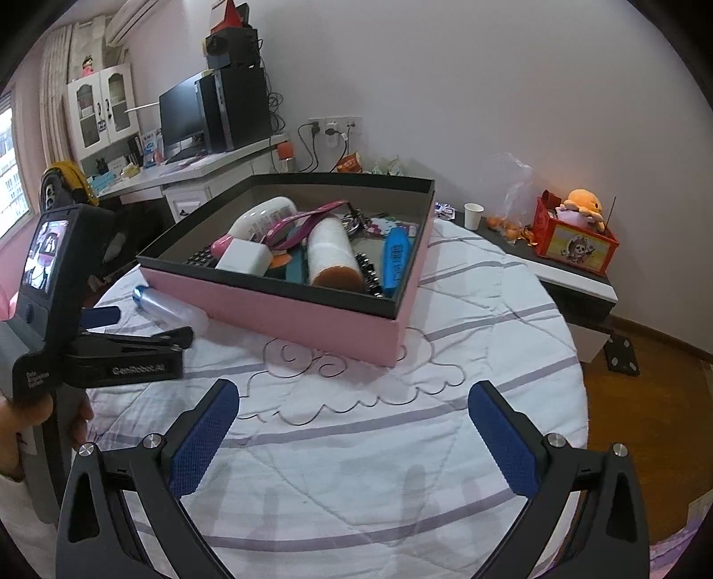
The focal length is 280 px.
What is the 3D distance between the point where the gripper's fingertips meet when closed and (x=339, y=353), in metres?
0.07

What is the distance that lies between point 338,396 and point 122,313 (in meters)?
0.28

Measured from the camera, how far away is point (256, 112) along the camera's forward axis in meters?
0.91

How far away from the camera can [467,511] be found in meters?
0.11

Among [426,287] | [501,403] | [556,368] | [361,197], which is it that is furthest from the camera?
[361,197]

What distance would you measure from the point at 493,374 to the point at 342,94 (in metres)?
1.18

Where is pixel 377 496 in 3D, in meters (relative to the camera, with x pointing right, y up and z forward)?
(0.014, -0.102, 0.120)

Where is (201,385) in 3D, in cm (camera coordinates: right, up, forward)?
(-11.4, -6.1, 18.0)

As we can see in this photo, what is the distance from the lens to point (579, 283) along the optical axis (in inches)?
27.15

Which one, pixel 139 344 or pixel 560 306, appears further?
pixel 560 306

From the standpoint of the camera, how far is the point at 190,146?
1216mm

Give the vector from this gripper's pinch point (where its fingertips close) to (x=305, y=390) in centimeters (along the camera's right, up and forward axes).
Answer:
(-3.2, -2.0, 4.7)

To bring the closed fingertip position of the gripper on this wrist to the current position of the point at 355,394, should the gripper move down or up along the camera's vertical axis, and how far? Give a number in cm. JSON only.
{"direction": "down", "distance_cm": 2.1}

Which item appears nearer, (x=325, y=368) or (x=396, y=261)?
(x=325, y=368)

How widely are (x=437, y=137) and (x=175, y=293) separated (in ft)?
3.41

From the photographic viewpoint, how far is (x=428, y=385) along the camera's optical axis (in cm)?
17.0

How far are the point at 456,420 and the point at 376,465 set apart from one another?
56 mm

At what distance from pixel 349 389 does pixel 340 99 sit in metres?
1.18

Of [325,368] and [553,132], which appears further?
[553,132]

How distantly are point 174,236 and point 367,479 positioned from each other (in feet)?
1.05

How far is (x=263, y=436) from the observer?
0.15 metres

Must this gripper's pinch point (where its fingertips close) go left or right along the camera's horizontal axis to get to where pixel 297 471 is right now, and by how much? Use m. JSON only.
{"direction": "left", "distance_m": 0.032}

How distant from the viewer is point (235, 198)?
35.9 centimetres

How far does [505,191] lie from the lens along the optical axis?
2.922 feet

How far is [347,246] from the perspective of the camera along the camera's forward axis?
0.753 feet

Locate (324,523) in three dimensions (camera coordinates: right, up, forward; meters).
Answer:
(-0.014, -0.114, 0.109)

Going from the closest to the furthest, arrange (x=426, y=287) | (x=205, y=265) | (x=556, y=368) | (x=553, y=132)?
(x=556, y=368)
(x=426, y=287)
(x=205, y=265)
(x=553, y=132)
